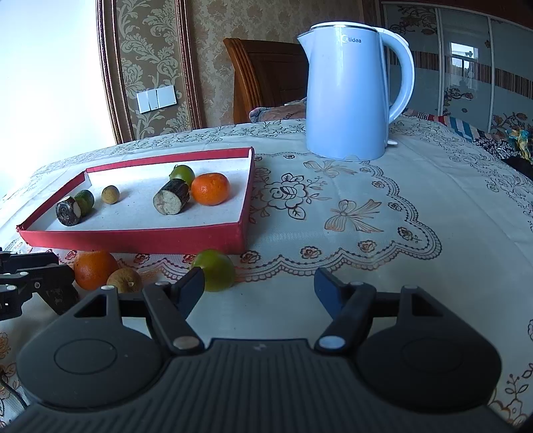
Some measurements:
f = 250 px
measured distance the orange @ (210, 188) to the green fruit @ (219, 269): 12.3 cm
measured distance the red-rimmed white tray @ (137, 233) to the pale blue kettle @ (348, 116): 33.7 cm
the orange @ (210, 188) vs the red-rimmed white tray @ (137, 233) nearer camera: the red-rimmed white tray
depth at the green fruit @ (219, 269): 16.8 cm
breadth of the orange @ (210, 188): 4.5 cm
the pale blue kettle @ (348, 116) depth estimate: 35.4 cm
